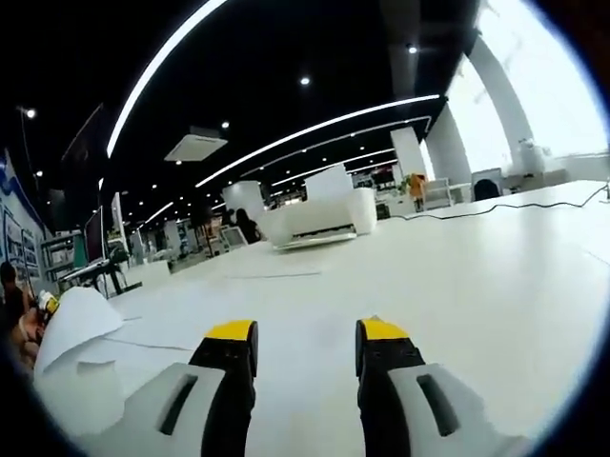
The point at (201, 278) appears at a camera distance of 55cm.
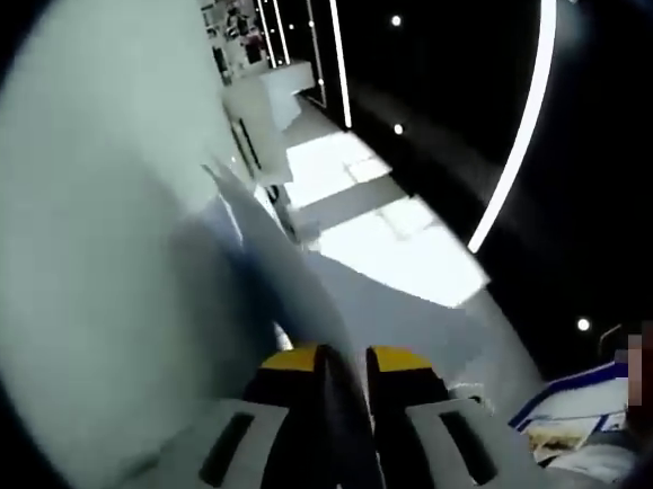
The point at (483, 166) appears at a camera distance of 218cm.
